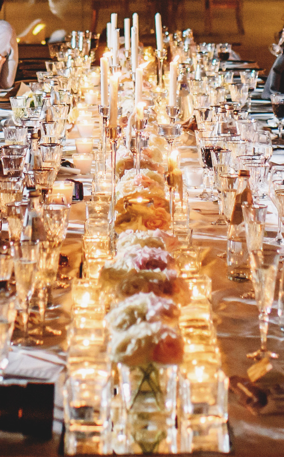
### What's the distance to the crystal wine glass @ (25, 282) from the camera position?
approximately 1.70 m

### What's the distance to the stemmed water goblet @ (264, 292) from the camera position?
approximately 1.69 m

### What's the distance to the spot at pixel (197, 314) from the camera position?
approximately 1.69 m

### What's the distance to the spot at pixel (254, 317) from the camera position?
approximately 1.95 m

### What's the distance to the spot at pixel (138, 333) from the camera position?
approximately 1.46 m

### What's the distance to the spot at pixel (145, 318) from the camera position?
approximately 1.50 m

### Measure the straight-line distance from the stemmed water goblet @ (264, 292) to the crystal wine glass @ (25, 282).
approximately 0.46 m

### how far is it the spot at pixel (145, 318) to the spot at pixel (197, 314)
approximately 0.21 m

